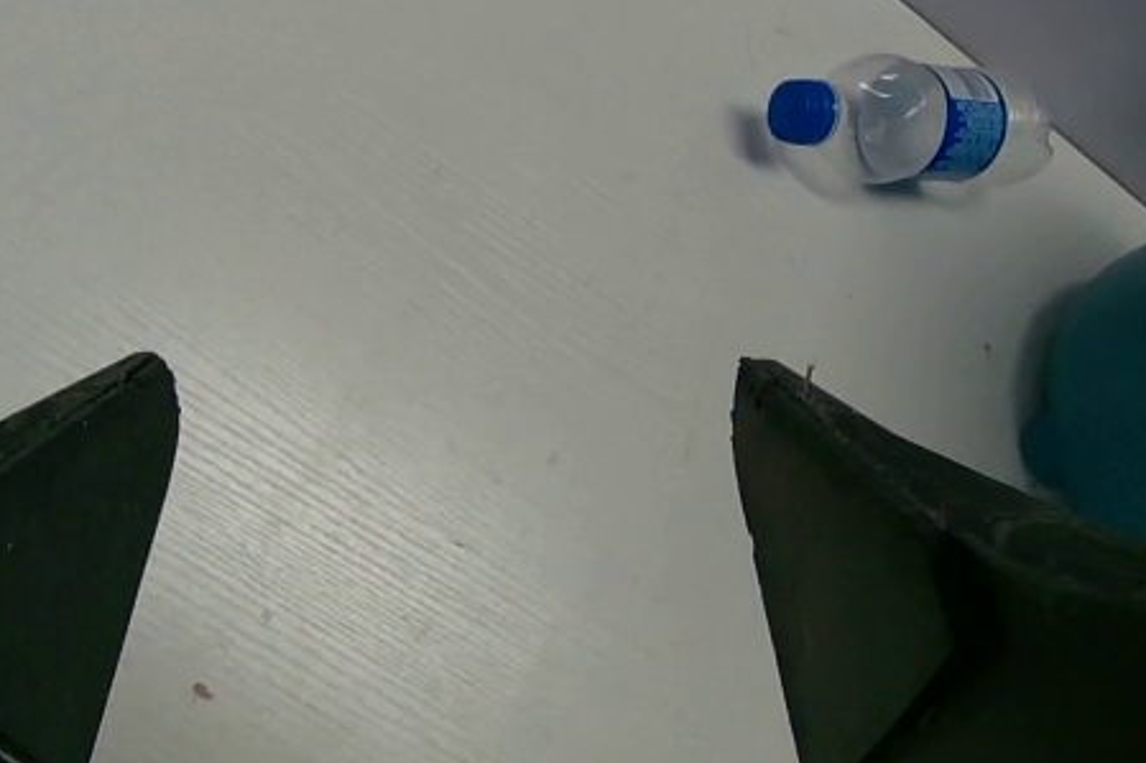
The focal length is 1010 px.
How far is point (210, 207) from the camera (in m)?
0.377
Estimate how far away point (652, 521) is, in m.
0.406
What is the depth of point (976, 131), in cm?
47.6
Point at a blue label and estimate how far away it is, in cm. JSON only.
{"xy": [978, 116], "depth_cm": 47.5}
